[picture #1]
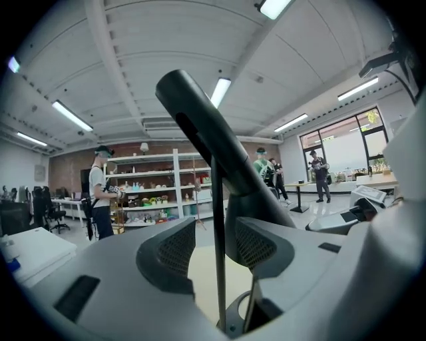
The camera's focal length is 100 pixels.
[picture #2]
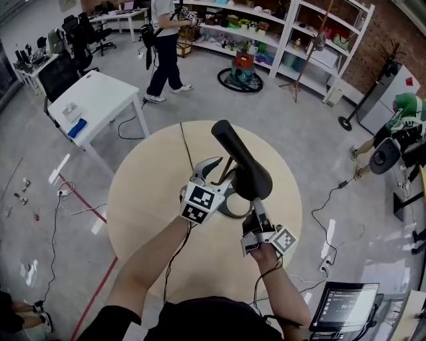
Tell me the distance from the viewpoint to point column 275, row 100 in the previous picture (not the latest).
~1.98 m
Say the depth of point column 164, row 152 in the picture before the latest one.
~2.96 m
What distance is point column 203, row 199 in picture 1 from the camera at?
~2.58 m
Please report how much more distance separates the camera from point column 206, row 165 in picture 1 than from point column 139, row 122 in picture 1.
~1.27 m
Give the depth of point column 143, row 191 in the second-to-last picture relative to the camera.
~2.11 m
